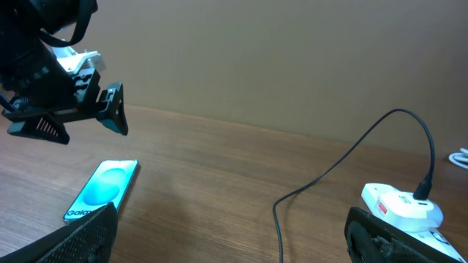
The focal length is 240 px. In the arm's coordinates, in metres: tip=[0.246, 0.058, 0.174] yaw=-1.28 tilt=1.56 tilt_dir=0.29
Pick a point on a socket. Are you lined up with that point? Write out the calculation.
Socket: at (401, 208)
Where the gripper would land if lowered straight down: below the picture
Gap right in the picture ~ 0.224 m
Gap up in the picture ~ 0.160 m
Picture right, in the arm's axes = (cos(yaw), sin(yaw)) = (cos(-1.28), sin(-1.28)) = (0.287, -0.958)
Picture up, in the arm's axes = (-sin(yaw), cos(yaw)) = (0.958, 0.287)
Move = gap right * picture right + gap up * picture up = 0.224 * (0.287, -0.958) + 0.160 * (0.958, 0.287) = (0.218, -0.169) m
New position = tip + move = (0.246, 0.058) + (0.218, -0.169) = (0.464, -0.111) m
Distance to move = sqrt(0.218**2 + (-0.169)**2) = 0.276 m
Lined up (within 0.02 m)? 0.276 >= 0.02, so no
